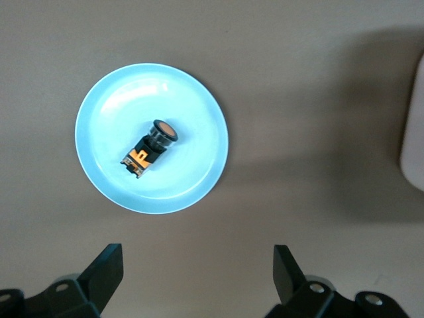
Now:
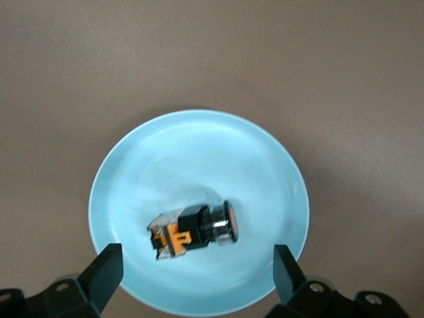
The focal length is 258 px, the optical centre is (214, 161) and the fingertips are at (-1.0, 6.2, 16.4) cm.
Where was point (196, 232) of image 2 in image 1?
[146, 148]
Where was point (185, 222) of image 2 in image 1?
[138, 146]
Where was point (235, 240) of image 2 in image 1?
[175, 140]
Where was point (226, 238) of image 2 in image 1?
[170, 142]
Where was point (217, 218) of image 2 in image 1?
[154, 134]
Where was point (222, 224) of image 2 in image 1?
[158, 135]
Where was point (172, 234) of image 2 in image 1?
[135, 157]
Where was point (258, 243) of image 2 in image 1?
[203, 139]
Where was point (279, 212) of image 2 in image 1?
[202, 111]
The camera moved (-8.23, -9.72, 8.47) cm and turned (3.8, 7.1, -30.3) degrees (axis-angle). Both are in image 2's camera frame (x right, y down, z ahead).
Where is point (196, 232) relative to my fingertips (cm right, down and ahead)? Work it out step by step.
Match in image 1: (146, 148)
Lens distortion: small
Without the rotation = (146, 148) rotated by (-3.8, -7.1, 30.3) degrees = (125, 122)
Shift in y = 122 − 232 = -110 px
Pixels from centre = 122 − 161 = -39 px
Depth = (focal length × move down − pixels from centre × move ahead) ÷ shift = (258 × (-9.72) − (-39) × 8.47) ÷ (-110) = (-2507.76 − (-330.33)) ÷ (-110) = -2177.43 ÷ (-110) = 19.8 cm
Right of the camera = (x − centre x) × depth ÷ focal length = (196 − 214) × 19.8 ÷ 258 = -1.4 cm
Down from the camera = (y − centre y) × depth ÷ focal length = (232 − 161) × 19.8 ÷ 258 = 5.4 cm
Offset = (right, down, depth) − fingertips = (-1.4, 5.4, 19.8) − (-1.0, 6.2, 16.4) = (-0.4, -0.8, 3.4) cm
Between the fingers? no
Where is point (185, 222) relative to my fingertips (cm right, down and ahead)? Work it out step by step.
Match in image 1: (138, 146)
Lens distortion: small
Without the rotation = (138, 146) rotated by (-3.8, -7.1, 30.3) degrees = (118, 116)
Shift in y = 116 − 222 = -106 px
Pixels from centre = 116 − 161 = -45 px
Depth = (focal length × move down − pixels from centre × move ahead) ÷ shift = (258 × (-9.72) − (-45) × 8.47) ÷ (-106) = (-2507.76 − (-381.15)) ÷ (-106) = -2126.61 ÷ (-106) = 20.1 cm
Right of the camera = (x − centre x) × depth ÷ focal length = (185 − 214) × 20.1 ÷ 258 = -2.3 cm
Down from the camera = (y − centre y) × depth ÷ focal length = (222 − 161) × 20.1 ÷ 258 = 4.8 cm
Offset = (right, down, depth) − fingertips = (-2.3, 4.8, 20.1) − (-1.0, 6.2, 16.4) = (-1.3, -1.4, 3.7) cm
Between the fingers? no
